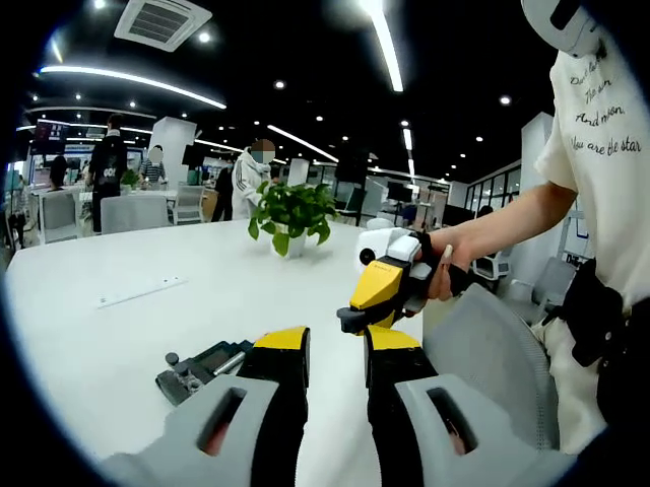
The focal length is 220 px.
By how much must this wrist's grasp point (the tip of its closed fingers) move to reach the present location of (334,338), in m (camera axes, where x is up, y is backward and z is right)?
(-0.145, -0.272, 0.000)

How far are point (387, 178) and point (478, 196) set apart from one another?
8.368 feet

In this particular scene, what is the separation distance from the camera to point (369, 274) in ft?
0.49

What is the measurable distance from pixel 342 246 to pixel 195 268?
0.75 m

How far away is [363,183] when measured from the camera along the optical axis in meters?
2.06

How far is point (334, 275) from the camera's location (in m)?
0.72

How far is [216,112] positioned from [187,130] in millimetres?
919

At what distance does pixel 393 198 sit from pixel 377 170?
3.876 feet

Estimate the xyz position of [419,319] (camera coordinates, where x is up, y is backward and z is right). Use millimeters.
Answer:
(-219, -496, 226)

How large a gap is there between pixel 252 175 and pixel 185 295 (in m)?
1.28

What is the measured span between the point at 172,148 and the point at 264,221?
484.9cm

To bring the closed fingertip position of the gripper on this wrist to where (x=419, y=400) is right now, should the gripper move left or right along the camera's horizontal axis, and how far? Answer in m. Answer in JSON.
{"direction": "right", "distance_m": 0.023}

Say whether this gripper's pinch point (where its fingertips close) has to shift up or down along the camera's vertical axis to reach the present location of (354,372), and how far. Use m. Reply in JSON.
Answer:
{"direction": "down", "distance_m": 0.167}

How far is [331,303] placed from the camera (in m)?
0.52

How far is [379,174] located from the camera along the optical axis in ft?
18.21

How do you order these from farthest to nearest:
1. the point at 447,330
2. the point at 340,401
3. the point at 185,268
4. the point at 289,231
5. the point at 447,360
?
the point at 289,231, the point at 185,268, the point at 447,330, the point at 447,360, the point at 340,401

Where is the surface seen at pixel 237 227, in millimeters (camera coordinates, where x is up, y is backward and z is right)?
(42, -1152, -552)

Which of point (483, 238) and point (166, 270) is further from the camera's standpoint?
point (166, 270)

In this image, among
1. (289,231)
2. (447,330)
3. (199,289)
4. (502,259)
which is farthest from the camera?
(502,259)

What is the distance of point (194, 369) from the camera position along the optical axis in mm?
185

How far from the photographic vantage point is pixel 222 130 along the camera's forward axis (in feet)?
15.09

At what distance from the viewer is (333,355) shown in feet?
1.10

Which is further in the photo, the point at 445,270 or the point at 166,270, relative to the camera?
the point at 166,270

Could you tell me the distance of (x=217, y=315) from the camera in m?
0.38

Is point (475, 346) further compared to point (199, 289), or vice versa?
point (199, 289)

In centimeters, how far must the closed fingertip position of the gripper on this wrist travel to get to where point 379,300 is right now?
3.8

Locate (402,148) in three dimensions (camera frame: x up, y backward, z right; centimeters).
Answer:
(215.1, -484.6, 173.5)
